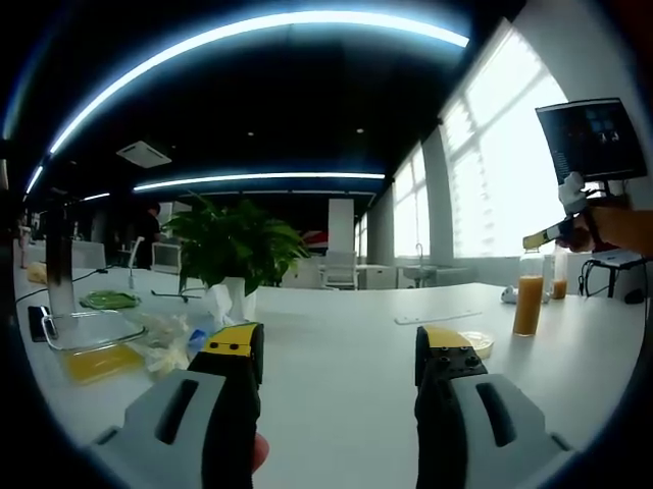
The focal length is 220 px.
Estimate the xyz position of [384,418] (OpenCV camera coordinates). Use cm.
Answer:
(6.1, 22.0, 18.7)

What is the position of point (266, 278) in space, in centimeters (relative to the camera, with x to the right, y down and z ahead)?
(-15.5, 9.8, 47.7)

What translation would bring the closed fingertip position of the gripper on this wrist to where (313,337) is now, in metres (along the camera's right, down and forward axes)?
(-0.048, 0.204, 0.374)

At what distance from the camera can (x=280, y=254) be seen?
1.648 feet

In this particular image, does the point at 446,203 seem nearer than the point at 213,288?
No

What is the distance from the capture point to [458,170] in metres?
2.033

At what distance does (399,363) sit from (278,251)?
36.2 centimetres

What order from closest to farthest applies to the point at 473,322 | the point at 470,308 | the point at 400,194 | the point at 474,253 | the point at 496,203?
1. the point at 473,322
2. the point at 470,308
3. the point at 496,203
4. the point at 474,253
5. the point at 400,194

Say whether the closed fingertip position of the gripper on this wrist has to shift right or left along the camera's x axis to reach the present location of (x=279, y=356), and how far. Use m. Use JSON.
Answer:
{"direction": "left", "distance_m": 0.106}

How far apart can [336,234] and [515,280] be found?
4.244m

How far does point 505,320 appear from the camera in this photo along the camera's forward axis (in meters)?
0.467

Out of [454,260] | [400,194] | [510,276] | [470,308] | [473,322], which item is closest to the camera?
[473,322]

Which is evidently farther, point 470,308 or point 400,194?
point 400,194

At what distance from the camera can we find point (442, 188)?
2.424m

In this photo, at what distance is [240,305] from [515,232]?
70.48 inches

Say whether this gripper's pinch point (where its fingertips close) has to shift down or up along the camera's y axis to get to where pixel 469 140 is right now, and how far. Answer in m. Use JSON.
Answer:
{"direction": "up", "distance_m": 1.043}

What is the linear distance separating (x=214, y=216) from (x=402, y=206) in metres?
3.943

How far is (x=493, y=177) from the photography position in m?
1.472

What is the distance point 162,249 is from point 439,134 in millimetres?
4093

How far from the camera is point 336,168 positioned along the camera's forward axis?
4.103 meters

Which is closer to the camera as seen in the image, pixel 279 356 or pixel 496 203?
pixel 279 356

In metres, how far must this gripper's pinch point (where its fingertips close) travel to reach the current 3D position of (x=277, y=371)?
0.274

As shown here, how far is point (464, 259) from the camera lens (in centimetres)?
192.4

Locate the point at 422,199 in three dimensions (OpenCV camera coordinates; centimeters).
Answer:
(137.4, -57.1, 310.8)

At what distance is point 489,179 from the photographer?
153.0 centimetres

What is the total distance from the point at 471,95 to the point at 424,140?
127.6 centimetres

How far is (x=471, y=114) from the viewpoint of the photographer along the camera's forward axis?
1.620 metres
